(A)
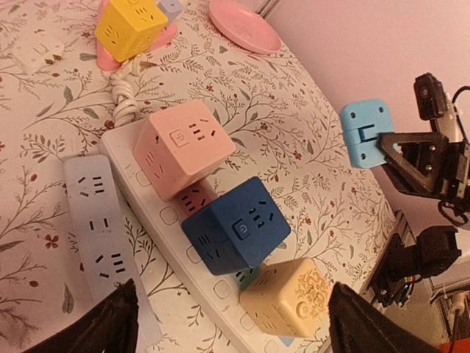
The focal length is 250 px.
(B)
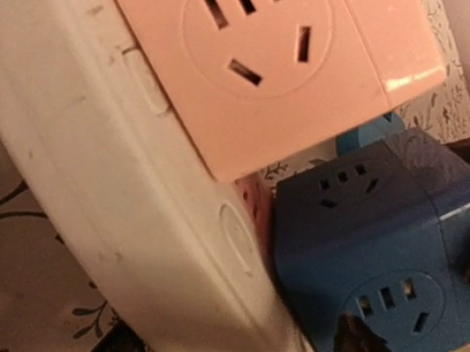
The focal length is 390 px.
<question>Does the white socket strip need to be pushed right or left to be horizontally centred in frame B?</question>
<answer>right</answer>
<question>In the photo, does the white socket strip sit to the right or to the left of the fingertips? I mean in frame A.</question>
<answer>left</answer>
